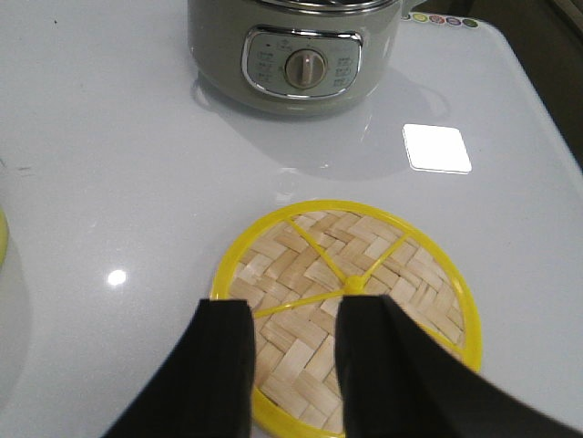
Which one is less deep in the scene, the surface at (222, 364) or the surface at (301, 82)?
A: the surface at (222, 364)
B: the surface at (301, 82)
A: the surface at (222, 364)
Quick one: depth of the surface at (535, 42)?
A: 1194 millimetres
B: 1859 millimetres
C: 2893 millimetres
A: 1194 millimetres
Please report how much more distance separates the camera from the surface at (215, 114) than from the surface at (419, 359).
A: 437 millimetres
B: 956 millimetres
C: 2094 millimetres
A: 437 millimetres
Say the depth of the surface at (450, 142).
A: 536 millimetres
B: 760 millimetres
A: 536 millimetres
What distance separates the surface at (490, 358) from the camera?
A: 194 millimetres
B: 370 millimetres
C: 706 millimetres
B: 370 millimetres
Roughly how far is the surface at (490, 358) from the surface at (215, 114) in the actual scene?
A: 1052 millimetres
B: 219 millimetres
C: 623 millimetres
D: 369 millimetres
D: 369 millimetres
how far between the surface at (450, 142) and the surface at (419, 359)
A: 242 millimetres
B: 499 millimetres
B: 499 millimetres
